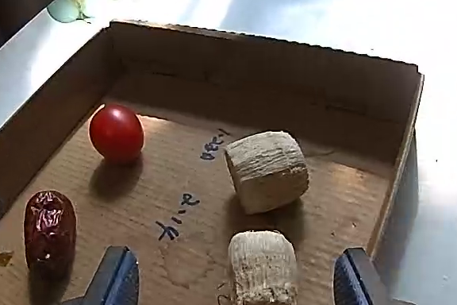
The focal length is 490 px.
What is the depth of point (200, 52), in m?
0.280
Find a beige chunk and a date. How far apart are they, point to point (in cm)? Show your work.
Beige chunk: pixel (269, 168), depth ≈ 20.4 cm
Date: pixel (48, 214), depth ≈ 21.9 cm
Offset across the image ≈ 10.6 cm
Depth offset = 21.9 - 20.4 = 1.5 cm
Straight-line distance = √(offset across the image² + depth offset²) = √(10.6² + 1.5²) = 10.7 cm
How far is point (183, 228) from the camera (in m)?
0.227
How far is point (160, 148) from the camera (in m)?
0.267
